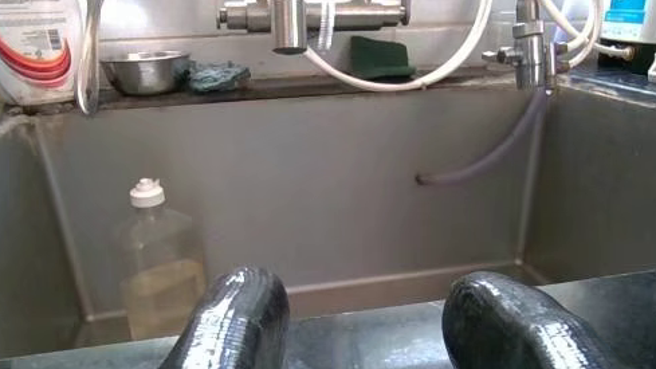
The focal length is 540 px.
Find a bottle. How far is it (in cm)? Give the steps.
Position in the image: (162, 289)
Endpoints: (127, 261), (201, 251)
Span in the image = √((201 − 127)² + (261 − 251)²) = 75 px
Actual span ≈ 6.9 cm
Distance from the camera = focal length × actual span ÷ span in the image = 540 × 6.9 ÷ 75 = 49.7 cm
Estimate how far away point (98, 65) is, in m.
0.49
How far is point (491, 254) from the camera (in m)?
0.65
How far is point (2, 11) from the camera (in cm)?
44.8
